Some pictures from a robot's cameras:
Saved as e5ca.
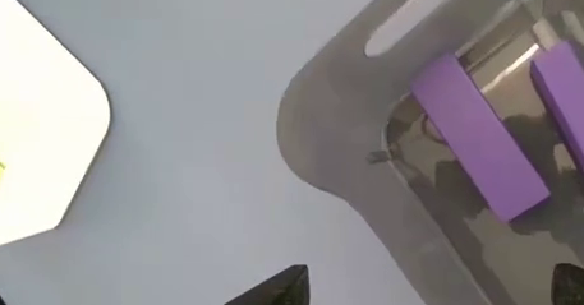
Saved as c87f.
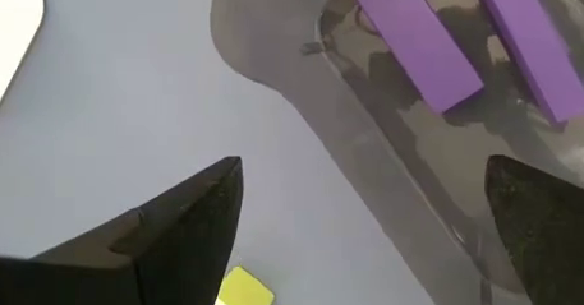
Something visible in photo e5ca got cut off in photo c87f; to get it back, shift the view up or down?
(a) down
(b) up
b
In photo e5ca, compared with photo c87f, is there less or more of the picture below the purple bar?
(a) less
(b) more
a
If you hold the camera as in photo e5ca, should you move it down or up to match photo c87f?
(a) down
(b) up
a
